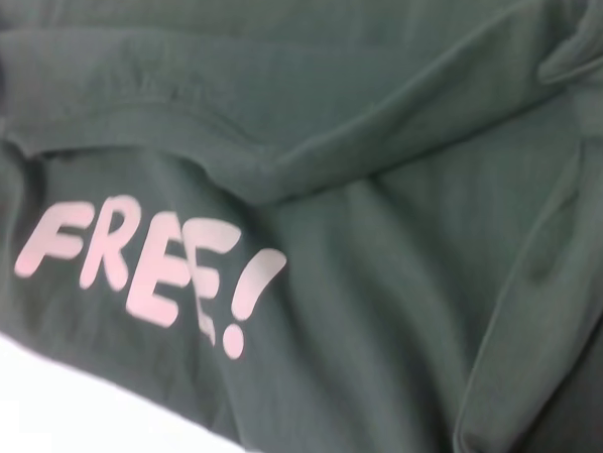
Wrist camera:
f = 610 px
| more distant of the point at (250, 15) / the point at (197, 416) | The point at (250, 15). |
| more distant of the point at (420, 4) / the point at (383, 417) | The point at (420, 4). |
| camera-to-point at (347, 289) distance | 250 millimetres. |
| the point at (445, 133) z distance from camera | 249 millimetres. |
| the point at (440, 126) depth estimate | 250 millimetres. |
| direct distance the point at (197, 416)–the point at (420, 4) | 208 millimetres. |
